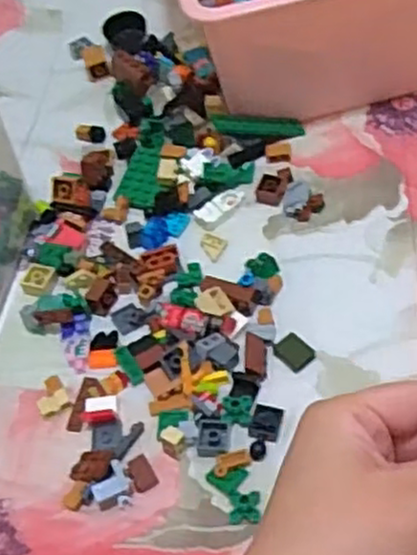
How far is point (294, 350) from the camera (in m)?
0.403
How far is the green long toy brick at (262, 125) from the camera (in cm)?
49.7
